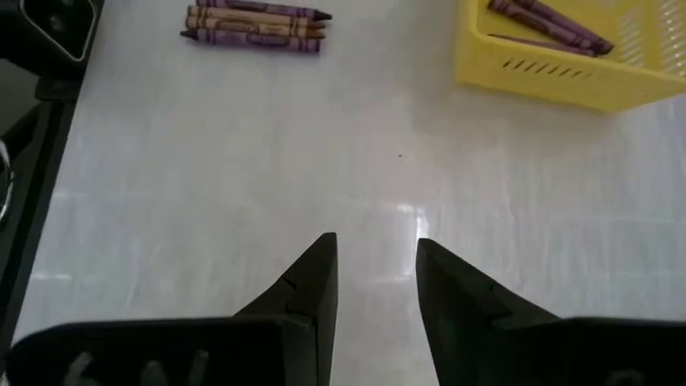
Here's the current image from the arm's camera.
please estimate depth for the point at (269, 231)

Approximately 8.1 inches

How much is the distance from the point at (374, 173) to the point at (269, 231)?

Approximately 2.9 inches

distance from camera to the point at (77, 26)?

Approximately 8.0 inches

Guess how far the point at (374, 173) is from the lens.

Approximately 8.7 inches

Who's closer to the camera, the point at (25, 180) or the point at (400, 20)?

The point at (25, 180)

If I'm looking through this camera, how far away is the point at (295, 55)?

Approximately 9.4 inches

